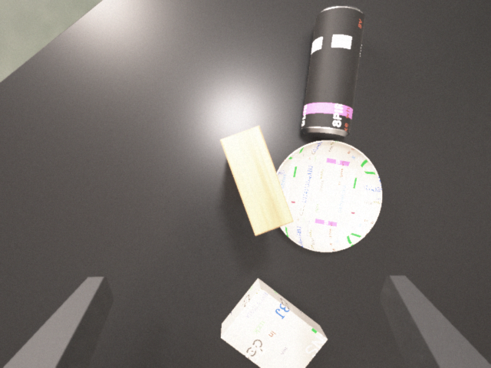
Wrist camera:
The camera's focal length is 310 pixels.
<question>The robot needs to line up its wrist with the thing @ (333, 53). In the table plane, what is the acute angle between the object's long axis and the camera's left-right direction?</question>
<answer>~83 degrees.</answer>
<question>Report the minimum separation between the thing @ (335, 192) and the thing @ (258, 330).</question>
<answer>~6.4 cm.</answer>
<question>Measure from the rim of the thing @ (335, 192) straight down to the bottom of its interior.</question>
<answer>~2.5 cm.</answer>
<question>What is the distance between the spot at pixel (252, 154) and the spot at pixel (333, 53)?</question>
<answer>~20.2 cm.</answer>
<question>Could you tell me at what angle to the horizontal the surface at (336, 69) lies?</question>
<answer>~9 degrees.</answer>
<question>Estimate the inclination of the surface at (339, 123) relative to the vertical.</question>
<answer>~75 degrees.</answer>
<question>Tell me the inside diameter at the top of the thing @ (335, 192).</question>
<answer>~12.4 cm.</answer>
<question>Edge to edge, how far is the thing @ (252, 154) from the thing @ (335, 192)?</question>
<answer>~0.7 cm.</answer>
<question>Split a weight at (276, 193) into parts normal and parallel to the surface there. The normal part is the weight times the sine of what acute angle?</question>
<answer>~90 degrees.</answer>
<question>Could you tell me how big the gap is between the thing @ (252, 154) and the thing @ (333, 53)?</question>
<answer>~6.6 cm.</answer>
